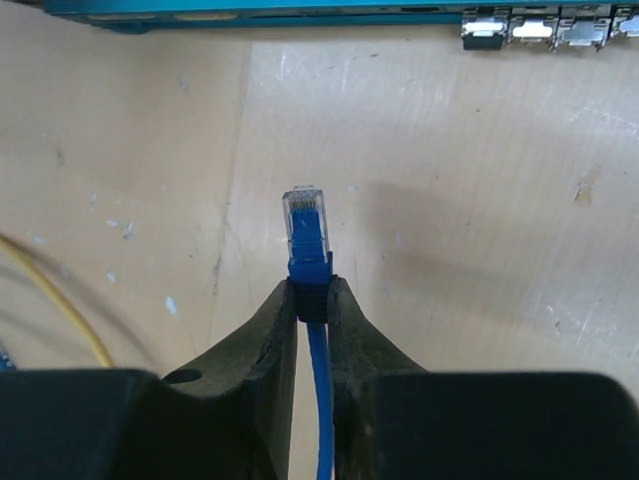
Prompt: Report the depth value at the spot at pixel (240, 242). A rough figure will do.
Response: 0.21 meters.

Prompt: Compute the depth of the spot at pixel (247, 54) in camera coordinates. A rough figure will do.
Response: 0.18 meters.

Prompt: Which of the spot at pixel (13, 250) or the spot at pixel (400, 293) is the shorter distance from the camera?
Response: The spot at pixel (400, 293).

